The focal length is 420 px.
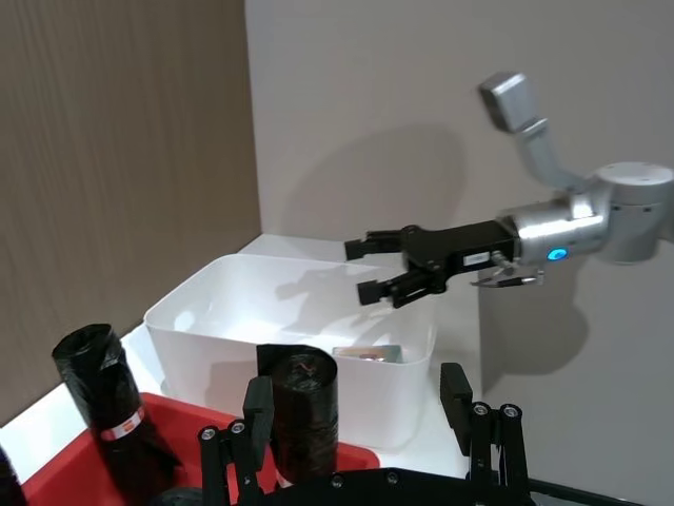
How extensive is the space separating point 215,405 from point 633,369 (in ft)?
2.87

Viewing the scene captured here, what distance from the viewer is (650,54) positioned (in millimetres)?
694

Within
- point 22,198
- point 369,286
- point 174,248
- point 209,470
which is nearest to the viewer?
point 209,470

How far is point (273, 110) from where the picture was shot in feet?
2.92

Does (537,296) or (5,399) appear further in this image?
(537,296)

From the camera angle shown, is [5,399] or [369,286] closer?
[369,286]

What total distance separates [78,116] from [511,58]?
0.70 meters

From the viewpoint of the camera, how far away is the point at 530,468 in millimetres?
1014

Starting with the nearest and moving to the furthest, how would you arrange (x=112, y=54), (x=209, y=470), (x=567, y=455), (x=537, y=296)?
(x=209, y=470) → (x=112, y=54) → (x=537, y=296) → (x=567, y=455)

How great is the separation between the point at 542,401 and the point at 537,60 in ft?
2.39

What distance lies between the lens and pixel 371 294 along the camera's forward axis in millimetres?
340

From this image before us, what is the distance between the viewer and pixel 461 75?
776 mm

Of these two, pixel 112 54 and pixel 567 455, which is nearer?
pixel 112 54

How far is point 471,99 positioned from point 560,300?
17.70 inches

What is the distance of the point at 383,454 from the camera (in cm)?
40.4

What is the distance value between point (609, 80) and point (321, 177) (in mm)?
565

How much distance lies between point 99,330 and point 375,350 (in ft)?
0.97

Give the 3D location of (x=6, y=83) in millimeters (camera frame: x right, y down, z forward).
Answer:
(-334, -165, 414)

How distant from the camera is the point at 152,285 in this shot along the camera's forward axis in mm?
651

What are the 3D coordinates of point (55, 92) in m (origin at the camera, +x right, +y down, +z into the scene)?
(-0.320, -0.176, 0.463)

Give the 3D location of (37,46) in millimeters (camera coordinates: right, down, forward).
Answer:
(-322, -214, 439)

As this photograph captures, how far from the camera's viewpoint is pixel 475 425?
149 millimetres

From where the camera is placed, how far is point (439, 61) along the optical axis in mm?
778
